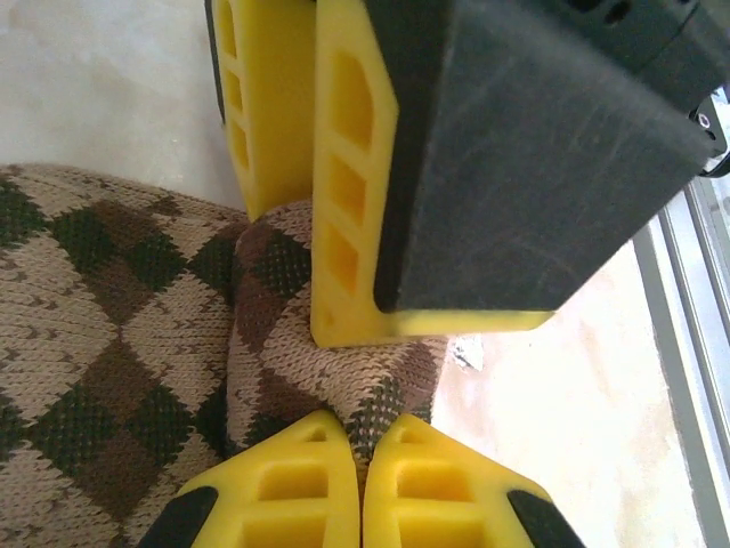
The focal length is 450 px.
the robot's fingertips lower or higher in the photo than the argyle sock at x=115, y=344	lower
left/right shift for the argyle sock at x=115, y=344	left by 0.052m
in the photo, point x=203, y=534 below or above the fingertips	below
